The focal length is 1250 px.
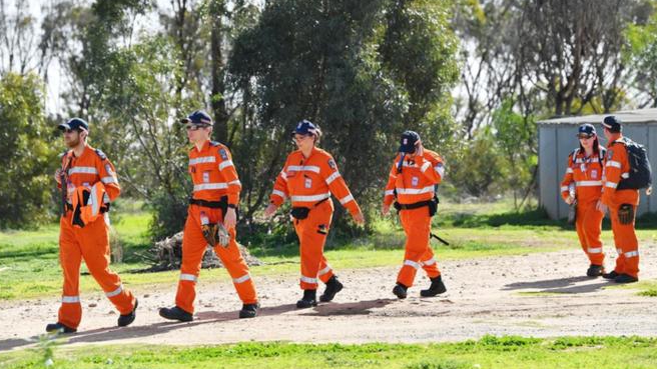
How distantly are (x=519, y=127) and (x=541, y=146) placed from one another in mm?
18878

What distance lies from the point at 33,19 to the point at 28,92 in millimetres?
28072

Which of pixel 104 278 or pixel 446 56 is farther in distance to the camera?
pixel 446 56

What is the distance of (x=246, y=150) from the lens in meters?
28.7

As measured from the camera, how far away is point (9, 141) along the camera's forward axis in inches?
1542

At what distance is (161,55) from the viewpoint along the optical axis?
2926 cm

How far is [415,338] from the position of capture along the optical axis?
11.8 meters

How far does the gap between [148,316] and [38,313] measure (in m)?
1.56

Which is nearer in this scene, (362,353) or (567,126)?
(362,353)

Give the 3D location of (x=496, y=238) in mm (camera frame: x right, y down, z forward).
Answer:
(3534, 1139, 26287)

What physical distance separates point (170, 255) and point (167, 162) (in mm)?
8542

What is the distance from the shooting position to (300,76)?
27201 millimetres

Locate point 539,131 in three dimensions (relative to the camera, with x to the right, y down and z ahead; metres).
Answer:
(5.62, -1.41, 33.26)

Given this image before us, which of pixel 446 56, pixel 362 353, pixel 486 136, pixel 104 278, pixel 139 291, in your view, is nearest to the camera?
pixel 362 353

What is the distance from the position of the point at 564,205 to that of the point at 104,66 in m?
12.0

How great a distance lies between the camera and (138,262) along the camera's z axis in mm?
23807

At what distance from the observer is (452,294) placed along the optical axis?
15620 mm

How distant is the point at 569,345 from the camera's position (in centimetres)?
1106

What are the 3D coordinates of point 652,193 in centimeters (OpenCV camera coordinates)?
(769, 21, 2962)

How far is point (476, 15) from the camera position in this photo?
213ft

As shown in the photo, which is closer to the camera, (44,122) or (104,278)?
(104,278)

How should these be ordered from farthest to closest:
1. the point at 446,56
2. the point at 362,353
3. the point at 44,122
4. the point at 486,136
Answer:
the point at 486,136 → the point at 44,122 → the point at 446,56 → the point at 362,353

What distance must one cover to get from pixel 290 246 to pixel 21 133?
53.1ft
